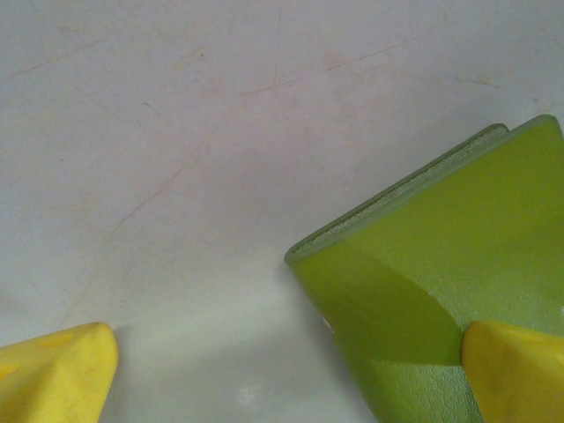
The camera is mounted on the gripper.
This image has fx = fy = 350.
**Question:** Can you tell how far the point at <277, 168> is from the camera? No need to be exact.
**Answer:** 10 centimeters.

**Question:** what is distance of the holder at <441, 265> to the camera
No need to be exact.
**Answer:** 9 centimeters.

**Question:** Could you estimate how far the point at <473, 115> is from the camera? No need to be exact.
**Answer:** 10 centimeters.

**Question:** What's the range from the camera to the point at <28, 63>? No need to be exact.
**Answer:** 9 centimeters.

